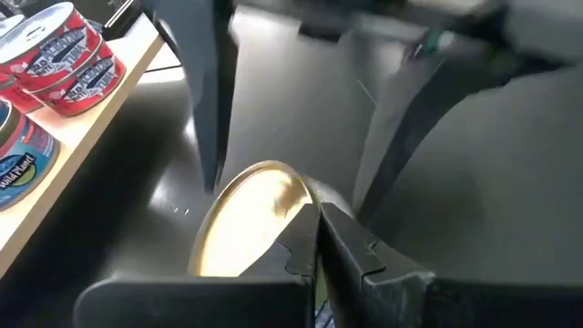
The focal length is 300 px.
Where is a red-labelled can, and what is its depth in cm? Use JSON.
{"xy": [82, 90], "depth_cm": 26.1}
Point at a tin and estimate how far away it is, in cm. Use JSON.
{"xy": [29, 146], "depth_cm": 22.5}
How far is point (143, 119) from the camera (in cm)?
31.4
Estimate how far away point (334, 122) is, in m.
0.225
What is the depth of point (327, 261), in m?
0.089
